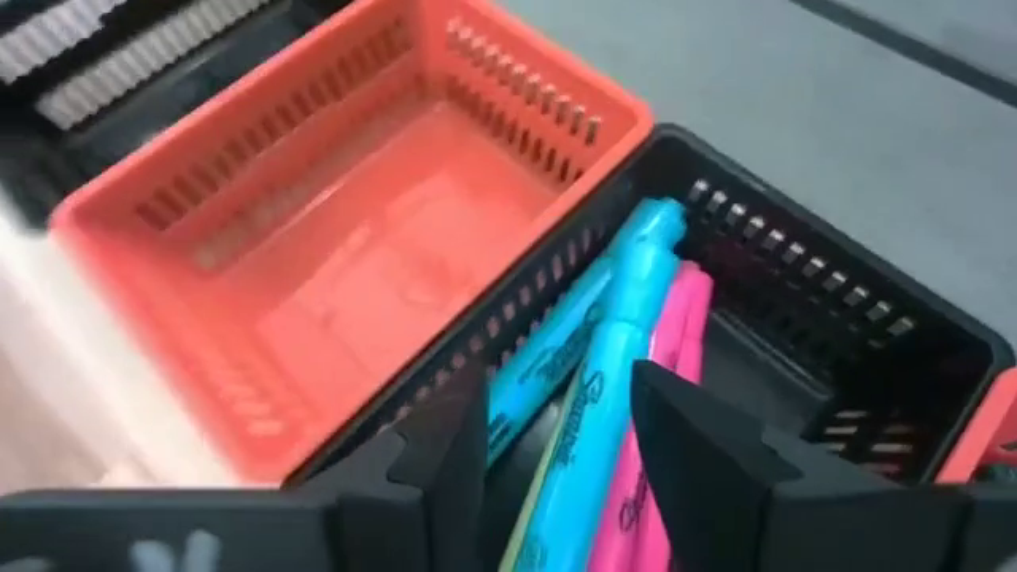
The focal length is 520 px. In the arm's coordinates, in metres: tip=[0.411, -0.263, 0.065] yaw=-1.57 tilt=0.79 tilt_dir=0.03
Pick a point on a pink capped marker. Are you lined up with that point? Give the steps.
Pink capped marker: pixel (626, 496)
Where the gripper would land if it went straight down: (546, 430)
Error right in the picture ≈ 0.021 m
Error up in the picture ≈ -0.022 m
Picture right, in the arm's axes = (cos(yaw), sin(yaw)) = (cos(-1.57), sin(-1.57)) = (0.001, -1.000)
Picture up, in the arm's axes = (-sin(yaw), cos(yaw)) = (1.000, 0.001)
Move = error right × picture right + error up × picture up = 0.021 × (0.001, -1.000) + (-0.022) × (1.000, 0.001) = (-0.022, -0.021) m
Goal = tip + move = (0.411, -0.263) + (-0.022, -0.021) = (0.389, -0.284) m
Length of the move = √((-0.022)² + (-0.021)²) = 0.030 m
Lined up (within 0.02 m)? 0.030 ≥ 0.02, so no
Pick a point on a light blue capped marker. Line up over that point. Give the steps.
Light blue capped marker: pixel (596, 390)
Where the gripper would land if it went straight down: (546, 430)
Error right in the picture ≈ 0.013 m
Error up in the picture ≈ 0.005 m
Picture right, in the arm's axes = (cos(yaw), sin(yaw)) = (cos(-1.57), sin(-1.57)) = (0.001, -1.000)
Picture up, in the arm's axes = (-sin(yaw), cos(yaw)) = (1.000, 0.001)
Move = error right × picture right + error up × picture up = 0.013 × (0.001, -1.000) + 0.005 × (1.000, 0.001) = (0.005, -0.013) m
Goal = tip + move = (0.411, -0.263) + (0.005, -0.013) = (0.416, -0.276) m
Length of the move = √(0.005² + (-0.013)²) = 0.014 m
Lined up already (within 0.02 m)? 0.014 < 0.02, so yes
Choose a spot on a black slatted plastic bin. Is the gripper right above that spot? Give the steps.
Black slatted plastic bin: pixel (827, 340)
Where the gripper would land if it went straight down: (546, 430)
Error right in the picture ≈ 0.091 m
Error up in the picture ≈ 0.025 m
Picture right, in the arm's axes = (cos(yaw), sin(yaw)) = (cos(-1.57), sin(-1.57)) = (0.001, -1.000)
Picture up, in the arm's axes = (-sin(yaw), cos(yaw)) = (1.000, 0.001)
Move = error right × picture right + error up × picture up = 0.091 × (0.001, -1.000) + 0.025 × (1.000, 0.001) = (0.025, -0.091) m
Goal = tip + move = (0.411, -0.263) + (0.025, -0.091) = (0.436, -0.354) m
Length of the move = √(0.025² + (-0.091)²) = 0.094 m
Lined up (within 0.02 m)? 0.094 ≥ 0.02, so no
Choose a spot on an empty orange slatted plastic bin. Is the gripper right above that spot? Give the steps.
Empty orange slatted plastic bin: pixel (342, 245)
Where the gripper would land if it went straight down: (546, 430)
Error right in the picture ≈ -0.079 m
Error up in the picture ≈ 0.072 m
Picture right, in the arm's axes = (cos(yaw), sin(yaw)) = (cos(-1.57), sin(-1.57)) = (0.001, -1.000)
Picture up, in the arm's axes = (-sin(yaw), cos(yaw)) = (1.000, 0.001)
Move = error right × picture right + error up × picture up = -0.079 × (0.001, -1.000) + 0.072 × (1.000, 0.001) = (0.072, 0.079) m
Goal = tip + move = (0.411, -0.263) + (0.072, 0.079) = (0.483, -0.184) m
Length of the move = √(0.072² + 0.079²) = 0.107 m
Lined up (within 0.02 m)? 0.107 ≥ 0.02, so no
